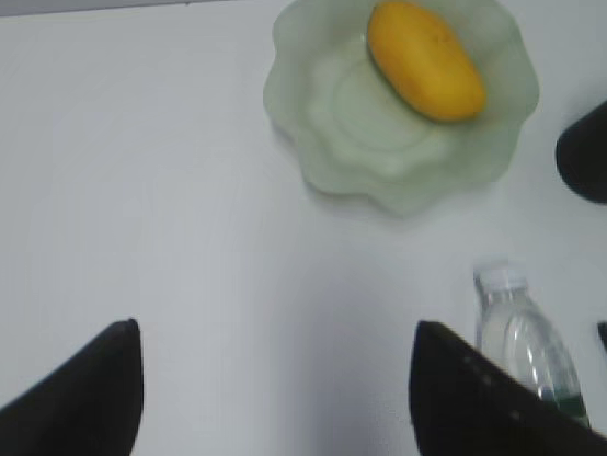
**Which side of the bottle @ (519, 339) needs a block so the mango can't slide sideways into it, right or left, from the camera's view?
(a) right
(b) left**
(b) left

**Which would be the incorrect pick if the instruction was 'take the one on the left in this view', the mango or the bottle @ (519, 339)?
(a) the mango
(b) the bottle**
(b) the bottle

